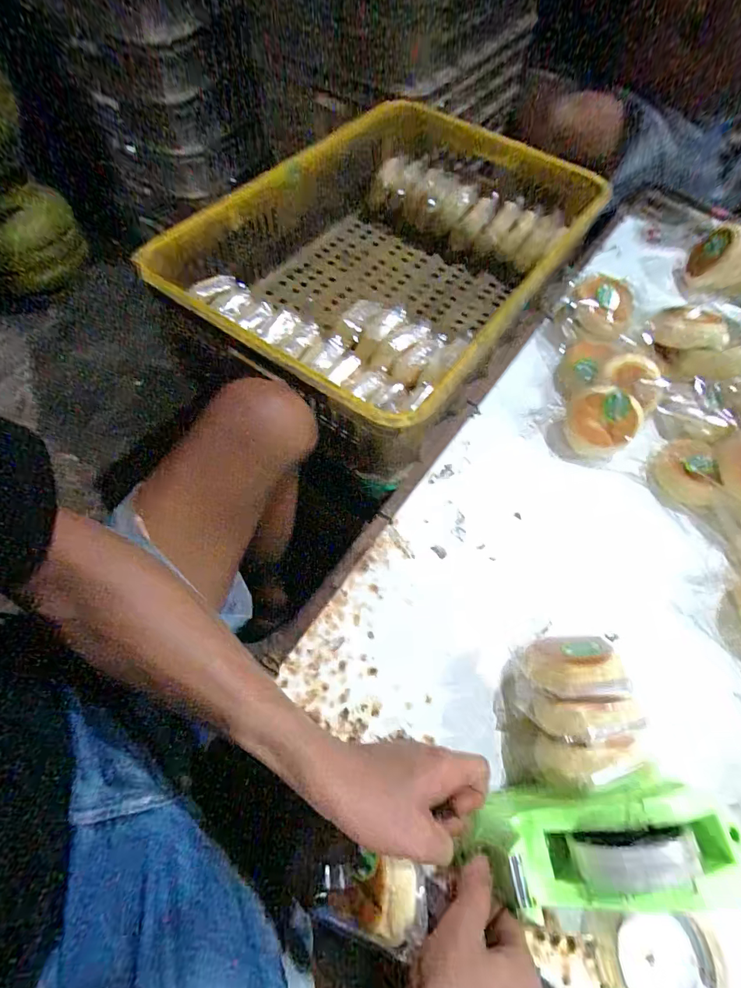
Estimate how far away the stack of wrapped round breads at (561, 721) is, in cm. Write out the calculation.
Endpoints: (574, 635), (574, 788)
Actual span ≈ 14.4 cm
Span in pixels = 788 − 635 = 153 px
Focal length ≈ 430 px
Distance = focal length × actual span / span in pixels = 430 × 14.4 / 153 = 40.5 cm
